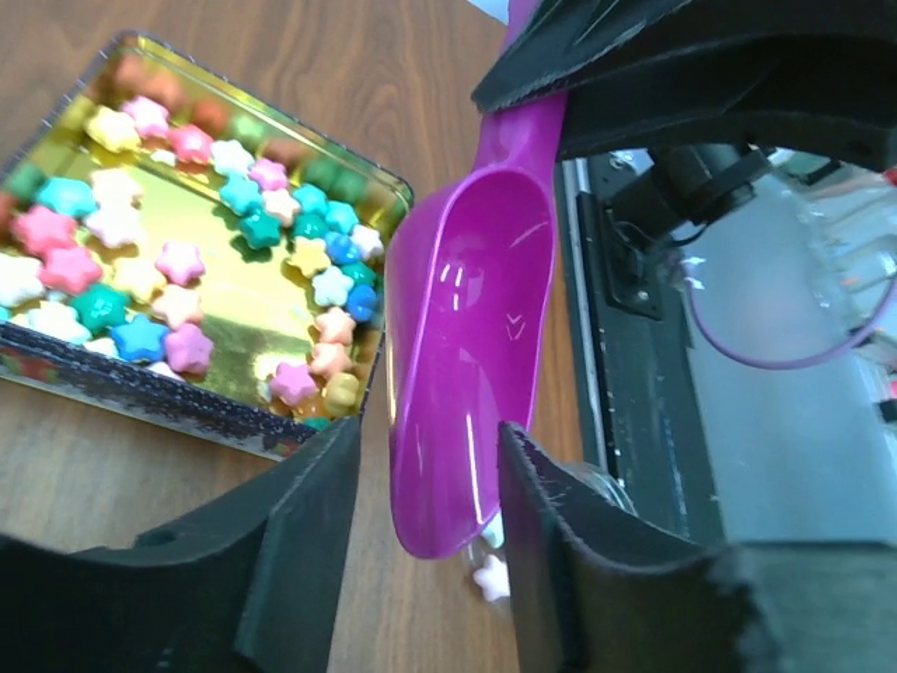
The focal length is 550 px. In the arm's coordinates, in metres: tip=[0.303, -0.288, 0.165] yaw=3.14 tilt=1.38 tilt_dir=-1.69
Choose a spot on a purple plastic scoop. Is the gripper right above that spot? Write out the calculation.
Purple plastic scoop: pixel (471, 251)
Going straight down, the gripper lands at: (414, 439)
Offset right in the image ~ 0.015 m
Offset up in the image ~ 0.066 m
Image right, in the arm's axes = (cos(yaw), sin(yaw)) = (cos(3.14), sin(3.14)) = (-1.000, 0.002)
Image up, in the arm's axes = (-sin(yaw), cos(yaw)) = (-0.002, -1.000)
Move = offset right * image right + offset up * image up = 0.015 * (-1.000, 0.002) + 0.066 * (-0.002, -1.000) = (-0.015, -0.066) m
Target = tip + move = (0.303, -0.288) + (-0.015, -0.066) = (0.288, -0.354) m
Distance to move = sqrt((-0.015)**2 + (-0.066)**2) = 0.068 m
Lined up (within 0.02 m)? 0.068 >= 0.02, so no
